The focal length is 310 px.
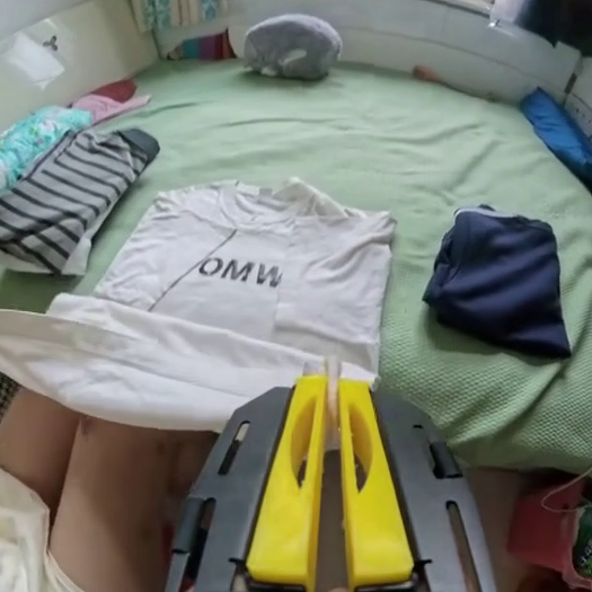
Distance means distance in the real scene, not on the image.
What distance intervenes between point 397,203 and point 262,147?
0.43m

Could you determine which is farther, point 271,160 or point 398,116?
point 398,116

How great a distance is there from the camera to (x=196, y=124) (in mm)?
1030

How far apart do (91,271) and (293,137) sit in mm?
642

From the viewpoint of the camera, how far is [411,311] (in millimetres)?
517

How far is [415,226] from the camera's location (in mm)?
627

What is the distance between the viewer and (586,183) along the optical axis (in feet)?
2.83

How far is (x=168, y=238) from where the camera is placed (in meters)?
0.67

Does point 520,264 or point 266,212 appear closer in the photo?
point 520,264

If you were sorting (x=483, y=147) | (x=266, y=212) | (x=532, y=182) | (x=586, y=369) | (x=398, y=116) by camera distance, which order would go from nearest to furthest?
(x=586, y=369)
(x=266, y=212)
(x=532, y=182)
(x=483, y=147)
(x=398, y=116)

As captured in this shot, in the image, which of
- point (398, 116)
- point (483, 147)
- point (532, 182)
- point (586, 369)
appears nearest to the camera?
point (586, 369)

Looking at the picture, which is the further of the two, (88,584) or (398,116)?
(398,116)

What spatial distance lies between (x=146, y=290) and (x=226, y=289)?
0.541 feet

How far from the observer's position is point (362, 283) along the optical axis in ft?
1.75

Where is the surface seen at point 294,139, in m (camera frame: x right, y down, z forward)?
(-0.014, -0.458, 0.892)

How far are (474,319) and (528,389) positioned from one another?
153mm

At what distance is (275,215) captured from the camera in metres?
0.67

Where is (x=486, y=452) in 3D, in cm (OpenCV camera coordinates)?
(31.4, 24.2, 40.8)

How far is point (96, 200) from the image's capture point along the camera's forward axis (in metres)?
0.65

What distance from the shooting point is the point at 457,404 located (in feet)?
1.39

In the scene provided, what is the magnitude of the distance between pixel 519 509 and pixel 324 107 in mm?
1542

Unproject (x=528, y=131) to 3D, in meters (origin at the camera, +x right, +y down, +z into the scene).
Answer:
(0.960, -0.813, 1.102)

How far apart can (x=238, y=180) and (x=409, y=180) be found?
40.9 centimetres
